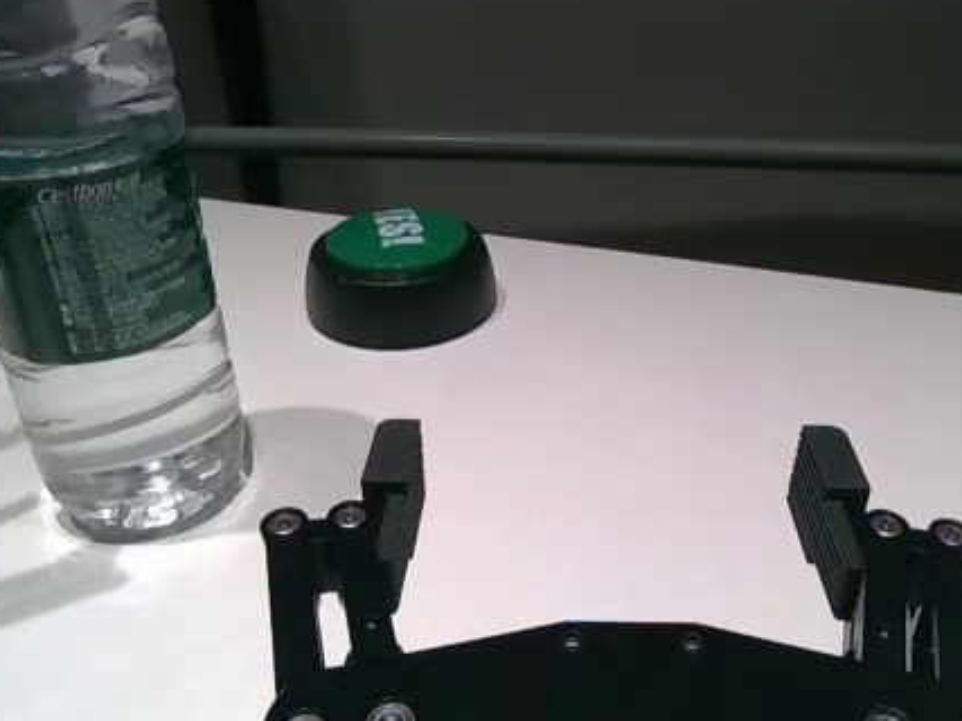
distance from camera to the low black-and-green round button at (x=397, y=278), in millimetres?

371

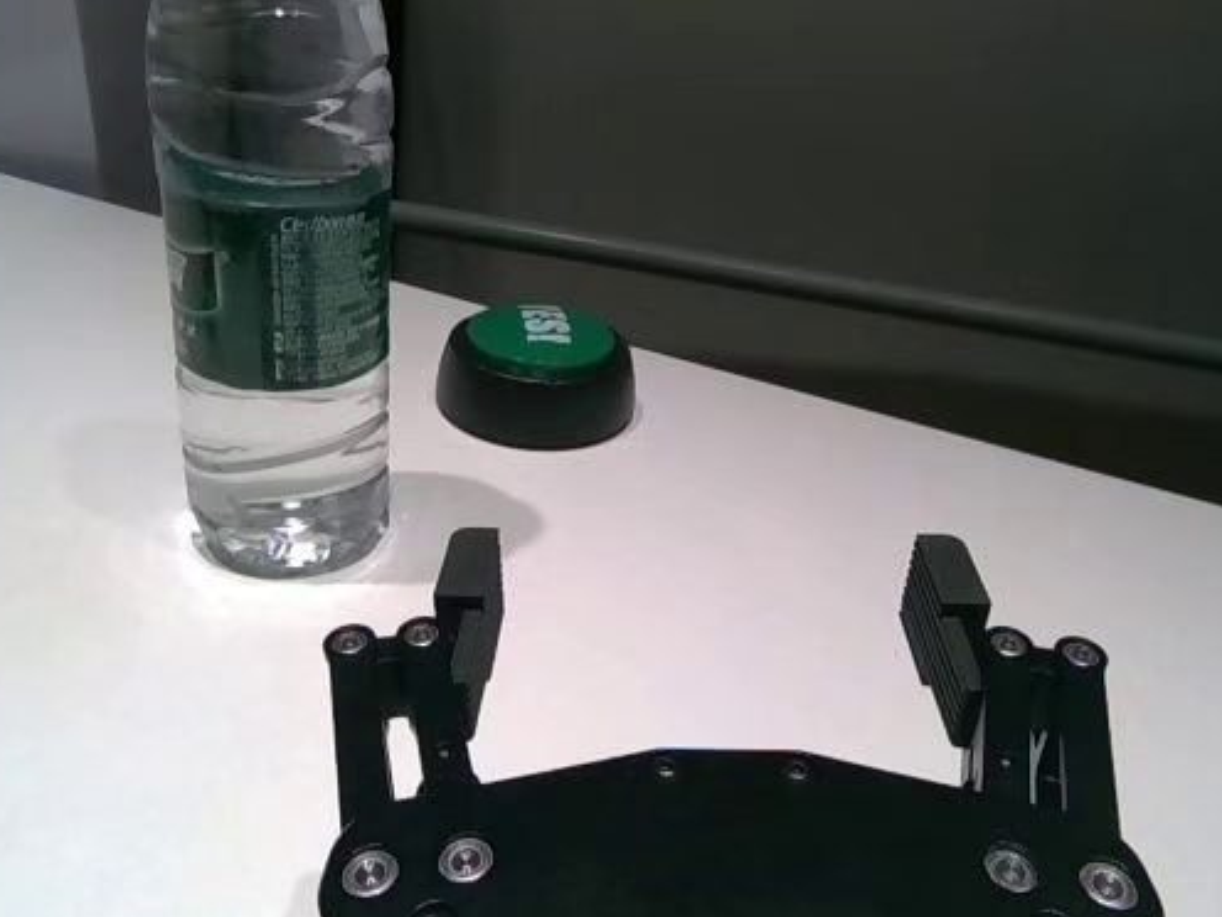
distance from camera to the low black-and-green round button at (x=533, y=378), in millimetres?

393

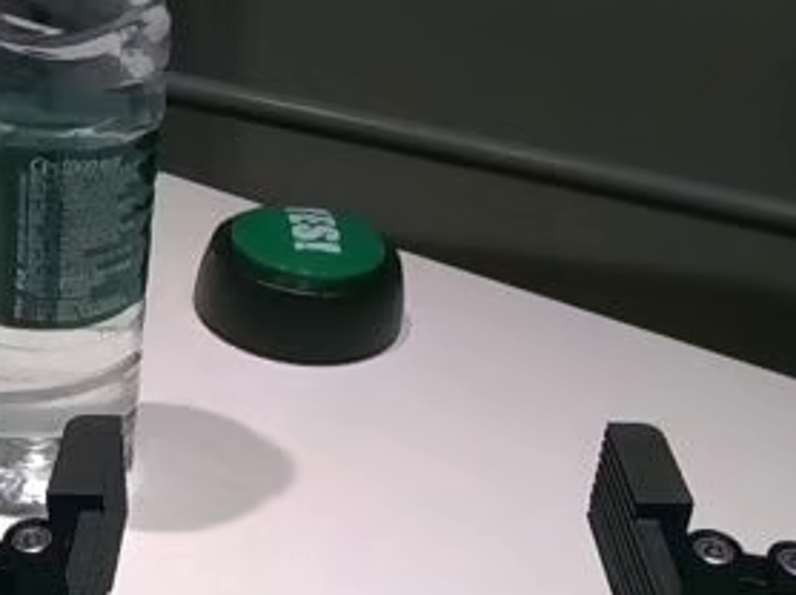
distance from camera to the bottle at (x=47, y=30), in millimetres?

261

